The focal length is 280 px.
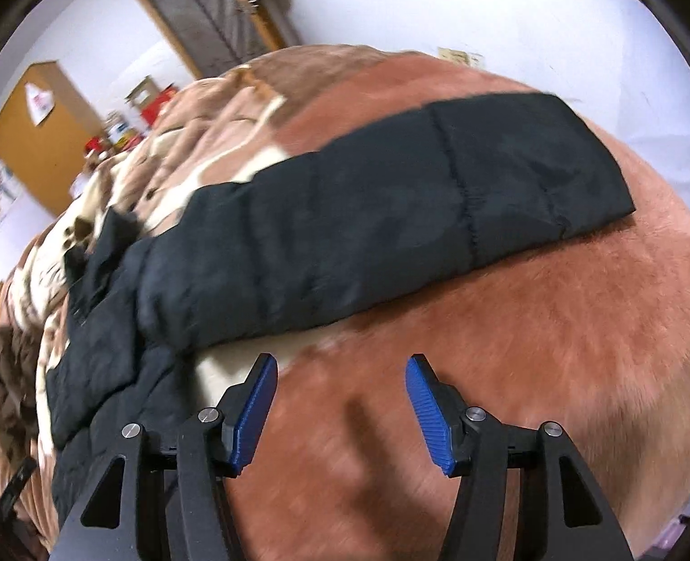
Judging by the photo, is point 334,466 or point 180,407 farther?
point 180,407

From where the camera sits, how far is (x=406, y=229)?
0.481 ft

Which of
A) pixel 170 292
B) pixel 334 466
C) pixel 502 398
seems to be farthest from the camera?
pixel 170 292

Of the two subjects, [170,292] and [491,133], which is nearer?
[491,133]

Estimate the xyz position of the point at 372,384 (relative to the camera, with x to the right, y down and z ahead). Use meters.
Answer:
(0.015, 0.057, 0.146)

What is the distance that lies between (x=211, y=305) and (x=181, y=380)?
91mm

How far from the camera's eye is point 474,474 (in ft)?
0.16

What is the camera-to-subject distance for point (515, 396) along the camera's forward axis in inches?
4.09

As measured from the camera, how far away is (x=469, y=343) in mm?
128

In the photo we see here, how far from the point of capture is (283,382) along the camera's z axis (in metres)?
0.18

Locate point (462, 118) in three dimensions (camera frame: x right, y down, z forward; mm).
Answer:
(74, -102, 142)

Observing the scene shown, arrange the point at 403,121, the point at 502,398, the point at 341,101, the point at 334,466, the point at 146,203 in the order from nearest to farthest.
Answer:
the point at 502,398 < the point at 334,466 < the point at 403,121 < the point at 341,101 < the point at 146,203

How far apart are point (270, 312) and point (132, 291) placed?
0.799ft

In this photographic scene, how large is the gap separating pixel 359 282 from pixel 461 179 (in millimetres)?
80

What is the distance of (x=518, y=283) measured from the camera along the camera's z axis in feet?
0.41

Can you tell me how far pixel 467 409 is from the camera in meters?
0.07

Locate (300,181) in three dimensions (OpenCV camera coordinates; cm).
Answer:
(-3.2, -7.3, 19.3)

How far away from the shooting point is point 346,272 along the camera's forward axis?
16.0 centimetres

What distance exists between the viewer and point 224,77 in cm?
64.4

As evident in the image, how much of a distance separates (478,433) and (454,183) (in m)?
0.12

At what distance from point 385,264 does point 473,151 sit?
0.275 ft

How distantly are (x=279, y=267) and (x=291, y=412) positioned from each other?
9.5 cm

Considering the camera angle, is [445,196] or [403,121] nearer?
[445,196]
